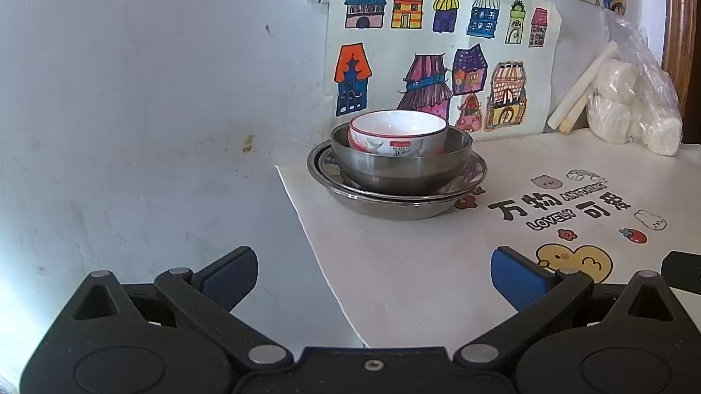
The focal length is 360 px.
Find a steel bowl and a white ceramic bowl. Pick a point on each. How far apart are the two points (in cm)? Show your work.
Steel bowl: pixel (382, 175), depth ≈ 28.7 cm
White ceramic bowl: pixel (398, 125), depth ≈ 34.6 cm
Gap across the image ≈ 4.9 cm
Depth gap = 34.6 - 28.7 = 5.9 cm
Distance = √(gap across the image² + depth gap²) = √(4.9² + 5.9²) = 7.7 cm
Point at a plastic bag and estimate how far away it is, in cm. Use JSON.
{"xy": [632, 103], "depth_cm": 50.3}
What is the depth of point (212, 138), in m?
0.355
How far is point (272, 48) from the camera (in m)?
0.349
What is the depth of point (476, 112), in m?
0.485
